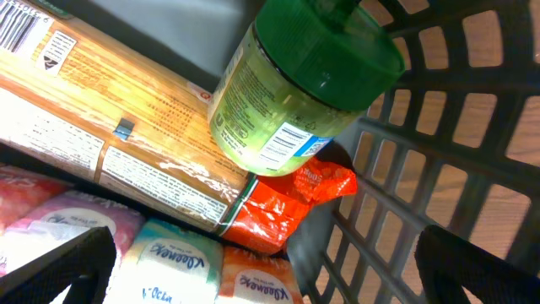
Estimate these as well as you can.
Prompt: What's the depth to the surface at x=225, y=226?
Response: 170 mm

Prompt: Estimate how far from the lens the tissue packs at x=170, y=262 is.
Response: 149 mm

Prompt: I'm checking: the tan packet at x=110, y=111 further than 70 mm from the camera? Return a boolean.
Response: true

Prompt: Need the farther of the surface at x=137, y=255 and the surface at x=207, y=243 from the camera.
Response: the surface at x=207, y=243

